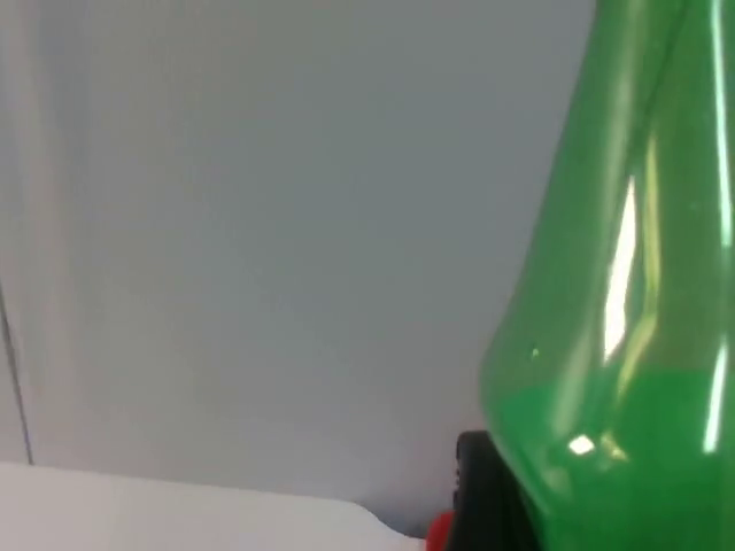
1. Can you tell if the surface at (163, 301) is closer to the camera than the surface at (145, 100)? Write 1 for yes and 0 for no.
0
2. In this picture, how far from the camera is the surface at (225, 366)? A rough figure will do. Use a full sentence.
The distance between the lens and the surface at (225, 366) is 499 millimeters.
3. Depth check: which is nearer the camera, the surface at (12, 398) or the surface at (364, 246)? Use a full sentence.
Looking at the surface at (12, 398) and the surface at (364, 246), the camera sits closer to the surface at (364, 246).
4. Can you tell how far the surface at (185, 358) is from the camera? A rough figure will do. Use a full sentence.
The distance from the camera to the surface at (185, 358) is 495 millimeters.
5. Range to the surface at (201, 375)? A rough figure will do. Use a full sentence.
Looking through the camera, the surface at (201, 375) is about 503 millimeters away.
